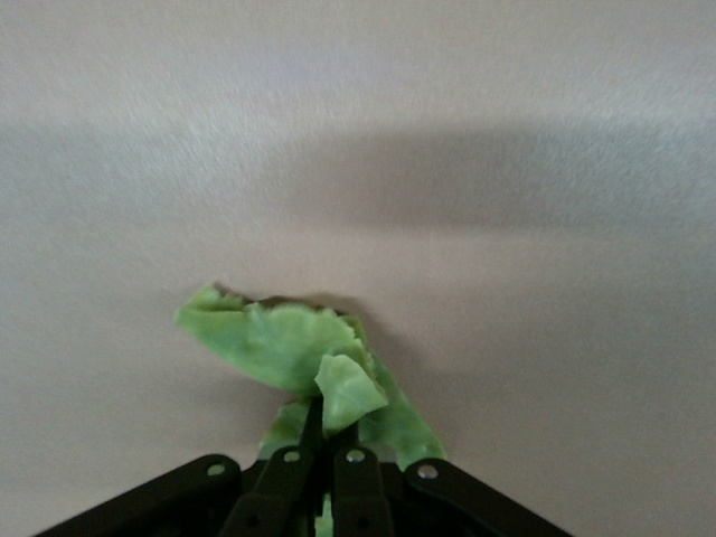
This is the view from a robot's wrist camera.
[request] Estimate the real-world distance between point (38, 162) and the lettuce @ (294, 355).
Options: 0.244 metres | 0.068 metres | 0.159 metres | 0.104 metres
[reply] 0.104 metres
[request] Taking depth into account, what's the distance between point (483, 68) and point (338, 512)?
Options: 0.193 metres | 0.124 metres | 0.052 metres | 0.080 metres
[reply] 0.124 metres
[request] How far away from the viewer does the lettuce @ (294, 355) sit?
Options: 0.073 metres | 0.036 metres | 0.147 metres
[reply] 0.147 metres
